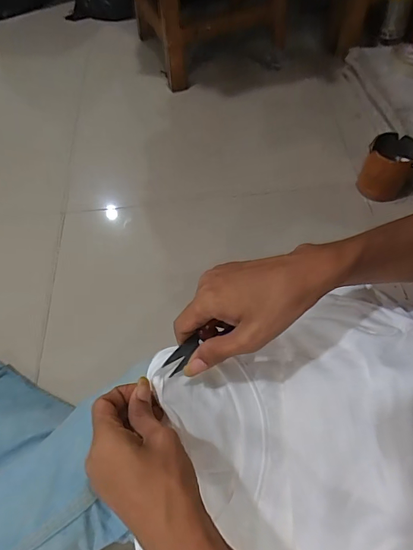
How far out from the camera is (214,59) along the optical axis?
983 millimetres

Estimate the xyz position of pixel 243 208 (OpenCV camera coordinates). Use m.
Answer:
(0.076, -0.136, 0.759)

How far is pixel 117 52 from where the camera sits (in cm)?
109.6

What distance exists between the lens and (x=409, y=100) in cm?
77.9

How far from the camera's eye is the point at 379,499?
0.299m

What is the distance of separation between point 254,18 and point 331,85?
250 mm

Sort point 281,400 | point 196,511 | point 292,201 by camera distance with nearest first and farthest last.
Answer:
1. point 196,511
2. point 281,400
3. point 292,201

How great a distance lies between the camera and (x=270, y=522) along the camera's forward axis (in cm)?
33.0

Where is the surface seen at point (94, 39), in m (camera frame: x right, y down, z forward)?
(-0.333, -0.699, 1.119)

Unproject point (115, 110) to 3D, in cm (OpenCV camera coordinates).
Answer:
(-32.5, -58.8, 134.7)

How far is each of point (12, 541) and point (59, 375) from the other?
1.002 ft

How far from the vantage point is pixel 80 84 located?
124.7 cm

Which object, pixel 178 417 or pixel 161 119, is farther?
pixel 161 119

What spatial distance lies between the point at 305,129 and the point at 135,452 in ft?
2.623

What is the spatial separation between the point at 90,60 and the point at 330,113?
0.744 m

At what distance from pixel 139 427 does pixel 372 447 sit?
0.197m

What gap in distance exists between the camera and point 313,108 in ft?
2.903

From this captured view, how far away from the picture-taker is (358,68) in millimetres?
885

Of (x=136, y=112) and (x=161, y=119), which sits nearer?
(x=161, y=119)

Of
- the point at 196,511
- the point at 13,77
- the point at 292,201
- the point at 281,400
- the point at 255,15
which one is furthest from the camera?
the point at 13,77

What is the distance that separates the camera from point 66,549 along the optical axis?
0.357 metres

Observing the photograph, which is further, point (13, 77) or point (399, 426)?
point (13, 77)

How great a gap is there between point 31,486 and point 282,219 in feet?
2.026
